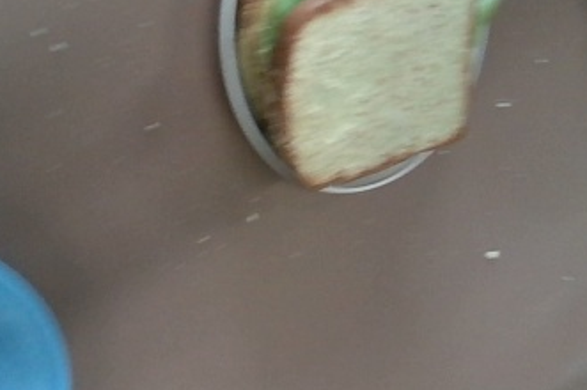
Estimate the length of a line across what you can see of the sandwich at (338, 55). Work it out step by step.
Real span ≈ 14.2 cm
Edges: (241, 77), (477, 26)
Apparent span = √((477 - 241)² + (77 - 26)²) = 241 px
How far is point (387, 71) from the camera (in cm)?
37.9
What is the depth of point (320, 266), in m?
0.481
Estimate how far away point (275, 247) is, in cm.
45.5
